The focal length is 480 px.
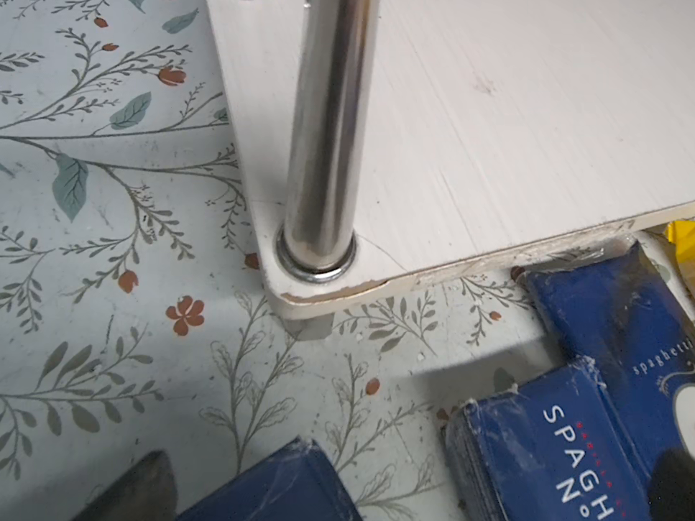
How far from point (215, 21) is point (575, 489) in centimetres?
24.8

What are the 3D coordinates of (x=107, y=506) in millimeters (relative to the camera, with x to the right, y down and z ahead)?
(-37, 36, 88)

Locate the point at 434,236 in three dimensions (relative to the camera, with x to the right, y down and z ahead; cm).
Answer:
(3.6, -1.0, 19.4)

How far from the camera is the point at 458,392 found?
23.4 cm

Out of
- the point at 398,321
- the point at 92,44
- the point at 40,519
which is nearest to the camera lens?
the point at 40,519

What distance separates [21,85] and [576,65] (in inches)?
12.55

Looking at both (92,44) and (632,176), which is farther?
(92,44)

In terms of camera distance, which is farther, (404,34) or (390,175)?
(404,34)

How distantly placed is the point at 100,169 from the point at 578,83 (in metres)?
0.27

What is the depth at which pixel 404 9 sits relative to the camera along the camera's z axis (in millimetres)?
265

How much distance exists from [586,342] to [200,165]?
220mm

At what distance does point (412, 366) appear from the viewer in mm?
237

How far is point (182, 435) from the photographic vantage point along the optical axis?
0.702 feet

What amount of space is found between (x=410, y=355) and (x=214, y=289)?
0.10 meters

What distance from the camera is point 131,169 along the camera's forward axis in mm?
270

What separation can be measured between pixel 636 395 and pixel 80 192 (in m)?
0.28

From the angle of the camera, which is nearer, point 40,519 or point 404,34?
point 40,519

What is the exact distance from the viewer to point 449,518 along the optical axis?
20.9cm

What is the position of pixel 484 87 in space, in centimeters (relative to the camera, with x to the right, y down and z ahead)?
(7.3, -8.6, 24.3)

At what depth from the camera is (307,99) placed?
11.7 centimetres

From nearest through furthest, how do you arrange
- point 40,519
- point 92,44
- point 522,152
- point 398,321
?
point 40,519 → point 522,152 → point 398,321 → point 92,44

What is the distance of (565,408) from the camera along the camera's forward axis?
0.20 m

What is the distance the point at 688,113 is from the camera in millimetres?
258
